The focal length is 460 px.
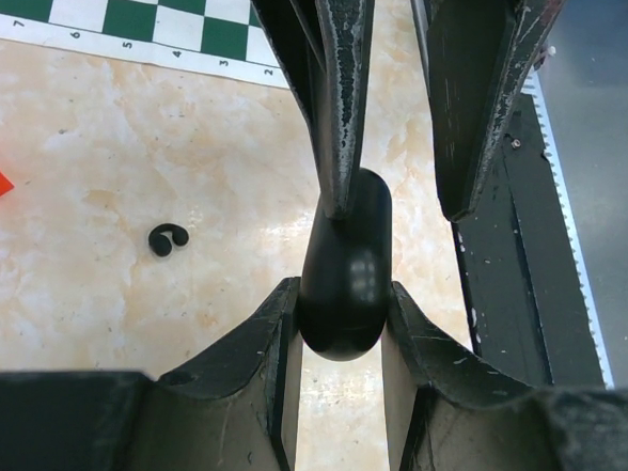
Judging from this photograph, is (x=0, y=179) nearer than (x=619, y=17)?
Yes

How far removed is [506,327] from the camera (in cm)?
38.2

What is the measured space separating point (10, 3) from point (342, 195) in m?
0.375

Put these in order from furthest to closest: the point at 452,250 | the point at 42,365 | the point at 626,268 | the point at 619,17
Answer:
the point at 619,17, the point at 626,268, the point at 452,250, the point at 42,365

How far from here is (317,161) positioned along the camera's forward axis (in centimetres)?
12.5

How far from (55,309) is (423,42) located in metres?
0.389

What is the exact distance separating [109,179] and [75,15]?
0.139 m

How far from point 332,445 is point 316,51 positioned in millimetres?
287

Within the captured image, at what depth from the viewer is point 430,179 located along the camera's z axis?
1.331 ft

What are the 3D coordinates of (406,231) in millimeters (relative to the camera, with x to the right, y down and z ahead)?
(78, -4, 385)

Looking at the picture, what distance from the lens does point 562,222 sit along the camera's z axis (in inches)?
16.59

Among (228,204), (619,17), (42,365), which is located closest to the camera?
(42,365)

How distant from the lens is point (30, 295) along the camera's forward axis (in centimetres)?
30.6

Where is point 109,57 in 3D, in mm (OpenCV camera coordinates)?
(-157, -138, 363)

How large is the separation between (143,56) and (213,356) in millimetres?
347

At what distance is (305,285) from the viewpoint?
0.119m

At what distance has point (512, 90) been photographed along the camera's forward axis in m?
0.106

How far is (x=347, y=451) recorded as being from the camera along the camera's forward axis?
32.6 centimetres

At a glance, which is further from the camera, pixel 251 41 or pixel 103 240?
pixel 251 41

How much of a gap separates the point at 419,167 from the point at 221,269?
19.4 centimetres

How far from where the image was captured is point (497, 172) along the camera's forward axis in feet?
1.379

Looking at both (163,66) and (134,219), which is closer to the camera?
(134,219)

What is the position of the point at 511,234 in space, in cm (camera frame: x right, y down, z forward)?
(17.8, -0.1, 40.7)
